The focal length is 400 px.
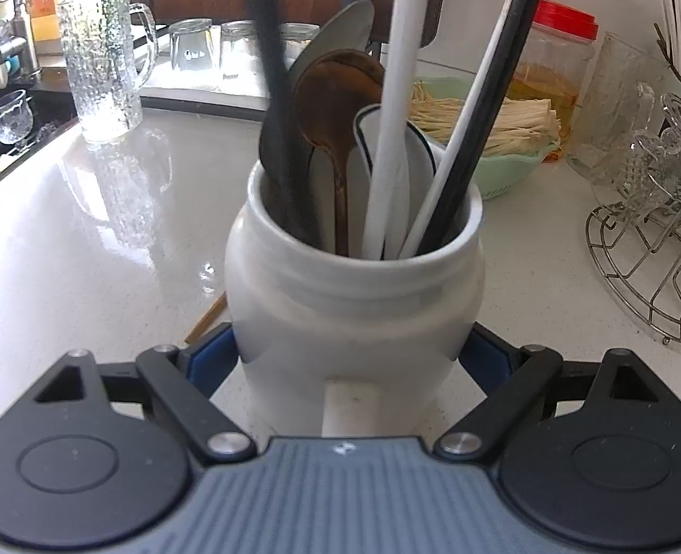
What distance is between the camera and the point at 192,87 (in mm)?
423

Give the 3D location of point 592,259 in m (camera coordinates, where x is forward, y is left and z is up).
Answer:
(0.283, -0.212, 0.010)

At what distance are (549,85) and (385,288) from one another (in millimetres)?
367

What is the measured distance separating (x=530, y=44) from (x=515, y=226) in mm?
191

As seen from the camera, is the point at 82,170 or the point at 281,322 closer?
the point at 281,322

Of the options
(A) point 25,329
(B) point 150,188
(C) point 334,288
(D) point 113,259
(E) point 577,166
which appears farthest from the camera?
(E) point 577,166

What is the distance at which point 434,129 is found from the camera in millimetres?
286

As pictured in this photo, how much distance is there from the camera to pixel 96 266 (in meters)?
0.251

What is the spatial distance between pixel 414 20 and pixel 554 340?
232mm

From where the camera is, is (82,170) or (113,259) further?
(82,170)

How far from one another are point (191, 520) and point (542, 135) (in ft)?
0.970

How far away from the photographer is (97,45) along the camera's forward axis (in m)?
0.276

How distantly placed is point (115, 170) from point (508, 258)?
0.366 metres

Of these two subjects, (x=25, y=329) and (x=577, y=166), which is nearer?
(x=25, y=329)

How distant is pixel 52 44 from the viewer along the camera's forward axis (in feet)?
1.721

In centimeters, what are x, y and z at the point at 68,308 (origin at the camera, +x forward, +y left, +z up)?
(22.5, 18.8, -2.7)

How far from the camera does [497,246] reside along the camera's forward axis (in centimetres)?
28.8

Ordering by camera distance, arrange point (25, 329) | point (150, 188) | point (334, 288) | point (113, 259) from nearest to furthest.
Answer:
point (334, 288) → point (25, 329) → point (113, 259) → point (150, 188)

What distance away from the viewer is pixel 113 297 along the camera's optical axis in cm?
23.6

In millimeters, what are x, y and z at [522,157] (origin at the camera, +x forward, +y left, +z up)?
(253, -132, 84)

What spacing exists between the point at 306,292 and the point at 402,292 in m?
0.020

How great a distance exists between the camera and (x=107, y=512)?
0.134 ft

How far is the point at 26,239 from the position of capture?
26.3cm
